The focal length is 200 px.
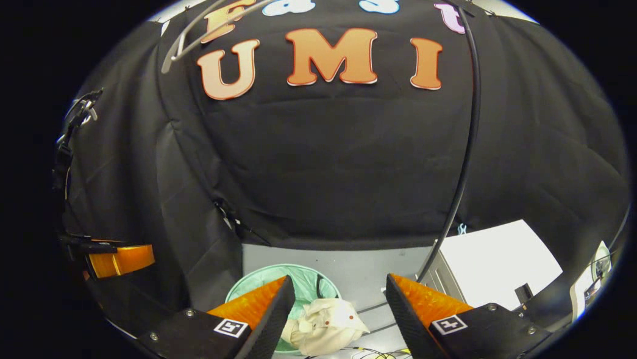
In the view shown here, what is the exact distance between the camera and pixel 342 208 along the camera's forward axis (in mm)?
1005

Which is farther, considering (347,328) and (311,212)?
(311,212)

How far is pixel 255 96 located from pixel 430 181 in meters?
0.957

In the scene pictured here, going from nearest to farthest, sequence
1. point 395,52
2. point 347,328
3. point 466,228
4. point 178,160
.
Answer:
point 347,328, point 395,52, point 178,160, point 466,228

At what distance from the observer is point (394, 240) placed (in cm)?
109.2

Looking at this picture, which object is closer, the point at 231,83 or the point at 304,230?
the point at 231,83

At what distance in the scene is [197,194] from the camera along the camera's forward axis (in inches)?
35.92

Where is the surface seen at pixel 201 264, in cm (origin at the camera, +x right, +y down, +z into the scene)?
(-67.4, 51.4, 85.7)

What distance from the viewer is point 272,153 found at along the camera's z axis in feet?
2.904

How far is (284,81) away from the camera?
0.720 metres

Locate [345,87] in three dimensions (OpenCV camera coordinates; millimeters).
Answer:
(103, -432, 717)

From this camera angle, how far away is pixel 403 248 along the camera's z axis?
1118 mm

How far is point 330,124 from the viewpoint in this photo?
802mm

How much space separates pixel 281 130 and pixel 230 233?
770 mm

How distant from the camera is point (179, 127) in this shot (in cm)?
75.9

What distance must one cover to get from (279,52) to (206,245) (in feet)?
3.760

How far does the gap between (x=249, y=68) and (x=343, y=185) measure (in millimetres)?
764

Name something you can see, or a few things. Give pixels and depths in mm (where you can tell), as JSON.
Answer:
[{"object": "black cable", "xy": [469, 149]}, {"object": "hamper", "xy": [310, 275], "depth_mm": 600}]
